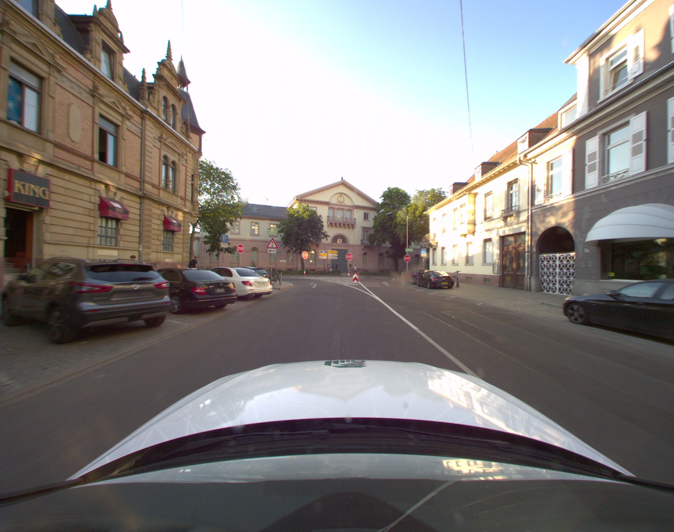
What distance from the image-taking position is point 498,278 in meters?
18.3

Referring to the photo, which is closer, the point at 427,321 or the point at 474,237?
the point at 427,321

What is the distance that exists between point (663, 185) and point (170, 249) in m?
25.0

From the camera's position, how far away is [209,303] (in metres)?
7.74

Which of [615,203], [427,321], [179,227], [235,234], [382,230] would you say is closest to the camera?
[427,321]

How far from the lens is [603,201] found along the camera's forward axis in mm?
11105

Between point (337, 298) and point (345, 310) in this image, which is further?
point (337, 298)

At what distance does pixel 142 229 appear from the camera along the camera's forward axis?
1472 cm

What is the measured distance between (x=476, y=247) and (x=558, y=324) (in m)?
15.4

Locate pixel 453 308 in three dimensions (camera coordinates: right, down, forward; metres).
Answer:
(4.31, 1.66, 9.73)

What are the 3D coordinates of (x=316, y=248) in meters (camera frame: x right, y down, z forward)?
(-4.66, -2.89, 46.48)

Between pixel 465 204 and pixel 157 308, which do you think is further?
pixel 465 204

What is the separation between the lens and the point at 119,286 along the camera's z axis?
16.4ft

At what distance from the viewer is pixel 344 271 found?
49386 millimetres

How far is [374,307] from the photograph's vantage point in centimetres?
958

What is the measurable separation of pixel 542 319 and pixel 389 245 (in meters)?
46.0

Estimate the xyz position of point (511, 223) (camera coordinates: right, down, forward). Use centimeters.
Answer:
(1135, -272, 1684)

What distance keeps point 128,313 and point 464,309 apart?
9901 millimetres

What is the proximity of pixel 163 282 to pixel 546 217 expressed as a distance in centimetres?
1795

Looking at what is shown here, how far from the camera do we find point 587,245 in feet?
38.7

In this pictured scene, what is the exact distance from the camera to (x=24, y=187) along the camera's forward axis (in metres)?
9.09

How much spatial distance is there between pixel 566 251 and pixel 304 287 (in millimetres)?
17070

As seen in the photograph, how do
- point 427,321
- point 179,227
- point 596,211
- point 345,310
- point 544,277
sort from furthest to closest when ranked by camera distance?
point 179,227 → point 544,277 → point 596,211 → point 345,310 → point 427,321
